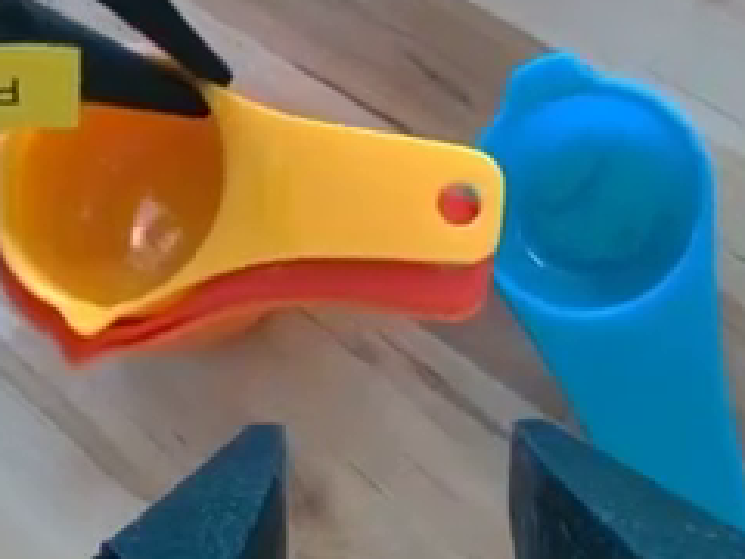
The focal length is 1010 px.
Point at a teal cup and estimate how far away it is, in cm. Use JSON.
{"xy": [600, 197], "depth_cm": 26.0}
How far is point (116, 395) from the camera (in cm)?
33.2
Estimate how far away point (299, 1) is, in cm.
32.1
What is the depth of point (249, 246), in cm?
24.6
